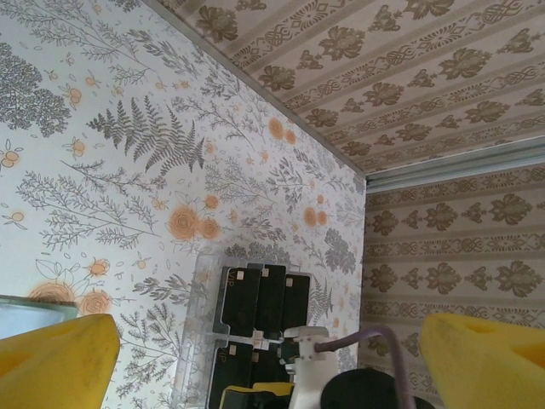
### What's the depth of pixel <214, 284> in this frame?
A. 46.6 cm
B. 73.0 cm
A

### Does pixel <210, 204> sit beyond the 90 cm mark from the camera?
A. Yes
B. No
B

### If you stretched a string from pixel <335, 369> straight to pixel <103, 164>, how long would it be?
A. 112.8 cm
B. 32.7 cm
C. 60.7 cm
B

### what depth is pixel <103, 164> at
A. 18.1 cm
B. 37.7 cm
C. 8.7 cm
B

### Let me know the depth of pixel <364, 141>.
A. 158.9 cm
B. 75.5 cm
B

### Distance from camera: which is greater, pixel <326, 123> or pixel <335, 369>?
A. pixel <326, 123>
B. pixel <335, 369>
A

